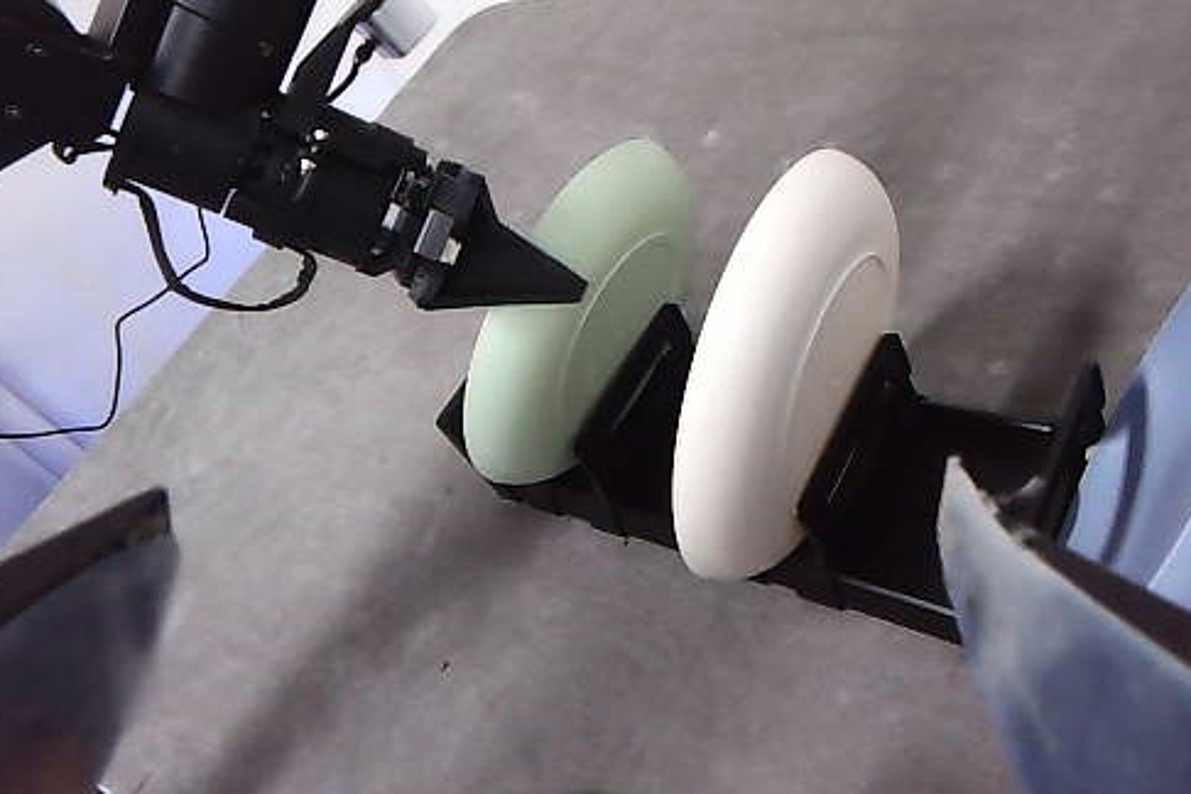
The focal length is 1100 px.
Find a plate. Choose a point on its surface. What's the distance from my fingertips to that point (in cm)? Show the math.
Where the fingertips would meet: at (569, 520), depth ≈ 13.4 cm
Plate: at (805, 297), depth ≈ 39.5 cm
Forward = object depth − fingertip depth = 39.5 − 13.4 = 26.1 cm
Right of the fingertips ≈ 8.4 cm
Down from the fingertips ≈ -2.9 cm
Straight-line distance = √(forward² + right² + down²) = √(26.1² + 8.4² + (-2.9)²) = 27.6 cm
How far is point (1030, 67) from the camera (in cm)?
71.7
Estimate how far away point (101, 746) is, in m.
0.110
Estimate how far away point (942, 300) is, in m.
0.623
